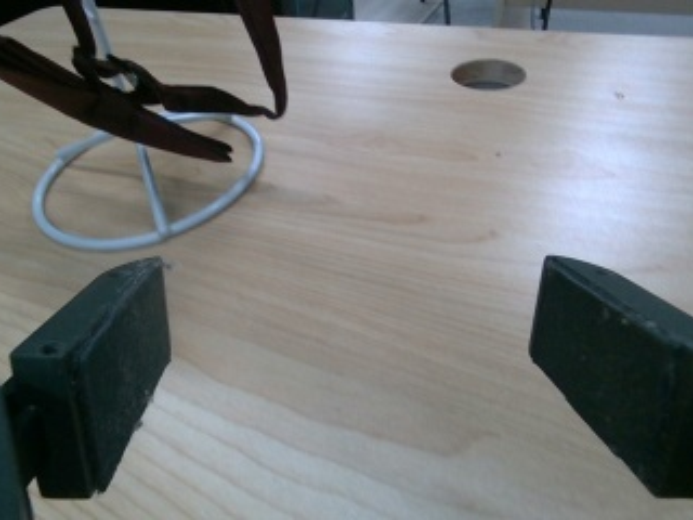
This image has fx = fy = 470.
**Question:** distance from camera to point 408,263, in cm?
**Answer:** around 20.9 cm

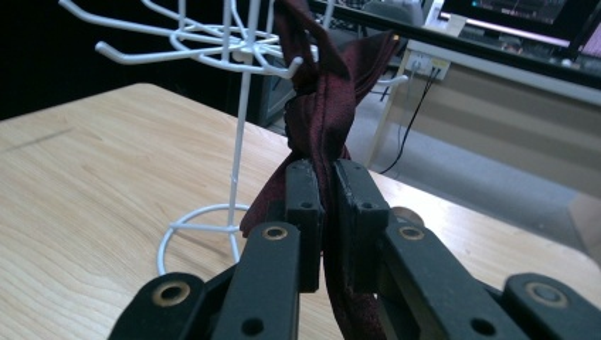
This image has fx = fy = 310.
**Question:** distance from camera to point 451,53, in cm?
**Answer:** around 125.7 cm

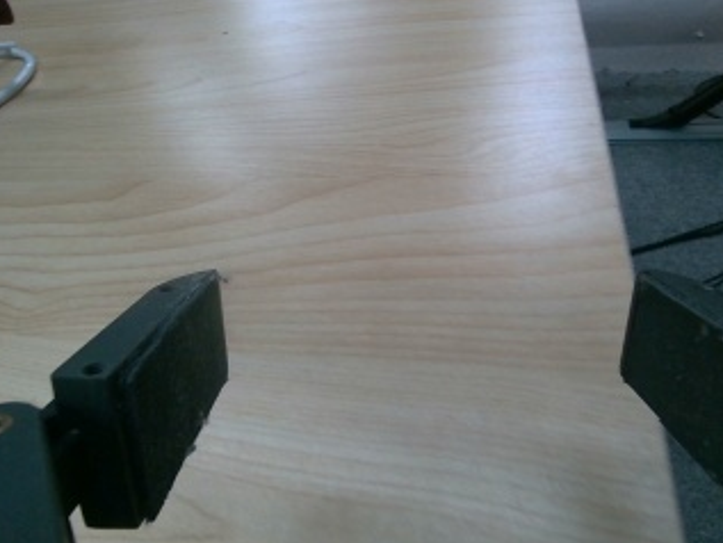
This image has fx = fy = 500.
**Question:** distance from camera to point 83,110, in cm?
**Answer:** around 29.4 cm

